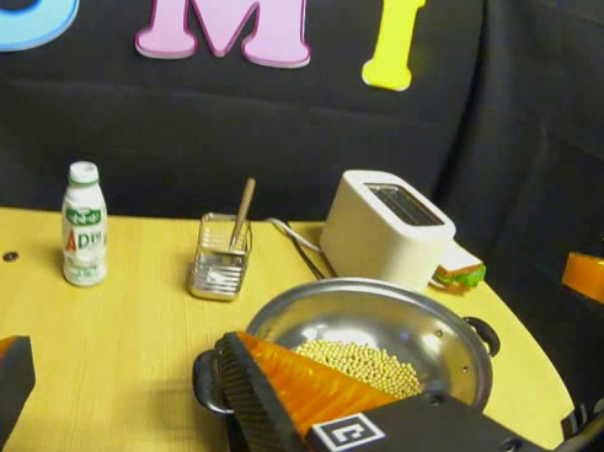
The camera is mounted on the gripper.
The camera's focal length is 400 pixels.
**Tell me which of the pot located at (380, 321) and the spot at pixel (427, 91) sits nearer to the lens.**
the pot located at (380, 321)

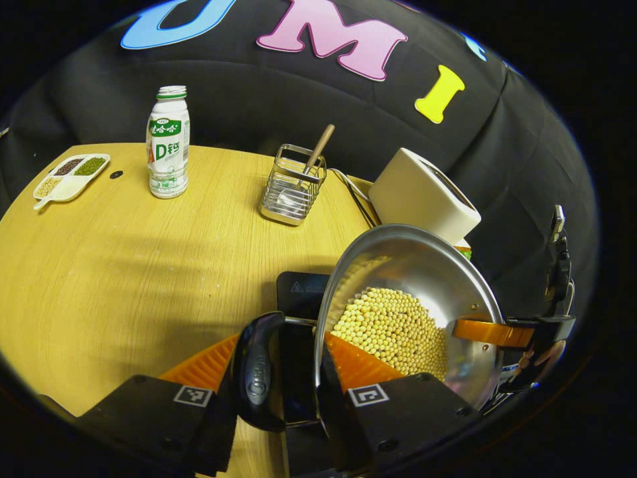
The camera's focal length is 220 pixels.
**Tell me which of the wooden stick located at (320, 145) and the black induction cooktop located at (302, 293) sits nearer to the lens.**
the black induction cooktop

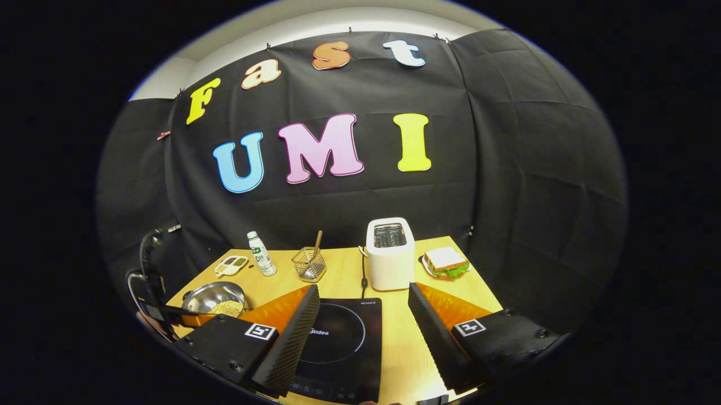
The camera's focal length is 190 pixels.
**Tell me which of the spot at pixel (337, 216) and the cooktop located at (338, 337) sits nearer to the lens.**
the cooktop located at (338, 337)

